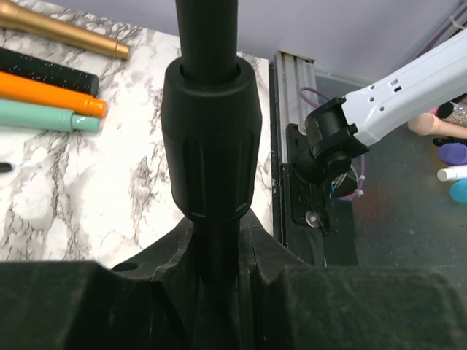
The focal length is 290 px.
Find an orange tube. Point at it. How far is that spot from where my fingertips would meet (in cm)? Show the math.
Where the fingertips would meet: at (223, 214), depth ≈ 14.9 cm
Orange tube: at (15, 87), depth ≈ 40.3 cm
Ahead = object depth − fingertip depth = 40.3 − 14.9 = 25.4 cm
Right of the fingertips ≈ -30.7 cm
Down from the fingertips ≈ -14.8 cm
Straight-line distance = √(ahead² + right² + down²) = √(25.4² + (-30.7)² + (-14.8)²) = 42.5 cm
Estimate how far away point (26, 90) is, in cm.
40.6
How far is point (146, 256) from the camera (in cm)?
8.2
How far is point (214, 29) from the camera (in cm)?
5.8
